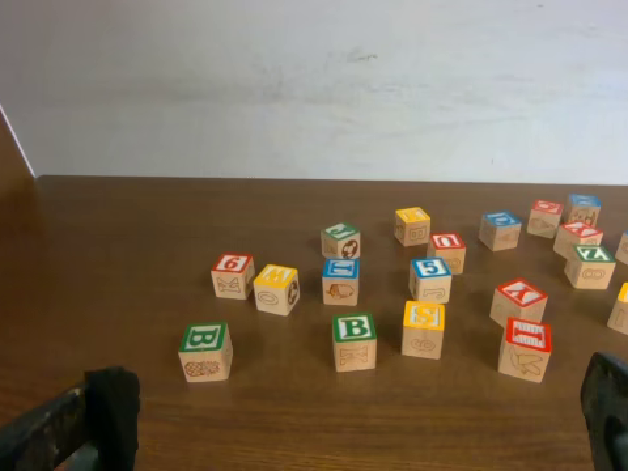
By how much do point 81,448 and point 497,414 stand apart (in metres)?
0.271

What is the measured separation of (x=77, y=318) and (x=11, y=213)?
0.296 m

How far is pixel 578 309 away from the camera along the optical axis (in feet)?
1.167

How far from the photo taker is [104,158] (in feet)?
2.246

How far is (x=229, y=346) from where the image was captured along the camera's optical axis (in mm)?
325

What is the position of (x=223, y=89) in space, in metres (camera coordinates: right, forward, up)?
(-0.124, 0.595, 0.201)

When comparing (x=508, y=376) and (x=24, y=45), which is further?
(x=24, y=45)

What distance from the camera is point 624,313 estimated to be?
0.321m

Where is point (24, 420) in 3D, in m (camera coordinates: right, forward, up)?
(-0.046, 0.070, -0.029)

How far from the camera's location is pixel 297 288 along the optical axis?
0.388 metres

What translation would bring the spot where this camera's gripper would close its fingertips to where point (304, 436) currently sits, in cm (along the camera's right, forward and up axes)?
(-1.3, 17.9, -9.5)

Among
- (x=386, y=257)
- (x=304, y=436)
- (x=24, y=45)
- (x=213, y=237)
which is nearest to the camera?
(x=304, y=436)

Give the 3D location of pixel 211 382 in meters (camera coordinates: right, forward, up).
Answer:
(-0.075, 0.318, -0.108)

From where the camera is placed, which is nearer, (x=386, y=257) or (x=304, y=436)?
(x=304, y=436)

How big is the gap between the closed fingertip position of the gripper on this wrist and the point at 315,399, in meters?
0.219

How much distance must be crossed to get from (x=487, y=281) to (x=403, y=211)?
120mm

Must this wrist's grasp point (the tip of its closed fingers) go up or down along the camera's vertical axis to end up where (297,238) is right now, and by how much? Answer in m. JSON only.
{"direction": "up", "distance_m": 0.030}

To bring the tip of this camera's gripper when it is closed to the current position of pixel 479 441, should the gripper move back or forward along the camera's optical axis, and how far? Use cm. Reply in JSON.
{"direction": "forward", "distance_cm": 16.4}

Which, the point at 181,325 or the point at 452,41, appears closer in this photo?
the point at 181,325

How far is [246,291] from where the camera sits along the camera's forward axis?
400 mm

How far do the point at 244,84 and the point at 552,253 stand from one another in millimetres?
443

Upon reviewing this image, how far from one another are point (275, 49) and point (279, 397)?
0.438 m

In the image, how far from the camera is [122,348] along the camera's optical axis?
1.167ft

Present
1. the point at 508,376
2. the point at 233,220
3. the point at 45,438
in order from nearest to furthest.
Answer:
the point at 45,438 < the point at 508,376 < the point at 233,220

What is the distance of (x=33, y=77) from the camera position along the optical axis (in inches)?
25.00

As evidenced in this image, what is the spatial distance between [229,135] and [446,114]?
309mm

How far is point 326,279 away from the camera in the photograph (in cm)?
37.7
